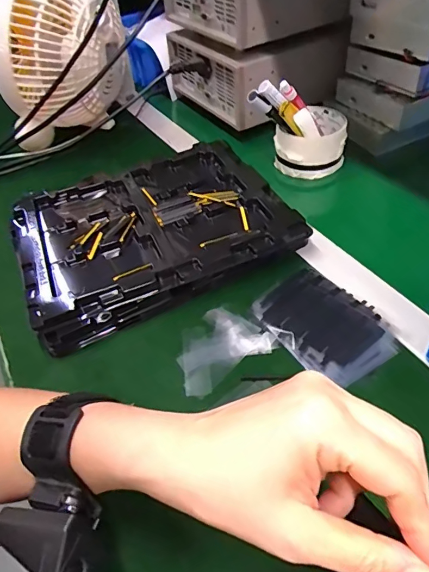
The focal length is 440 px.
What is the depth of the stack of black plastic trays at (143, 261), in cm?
46.1
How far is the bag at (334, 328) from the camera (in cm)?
37.3
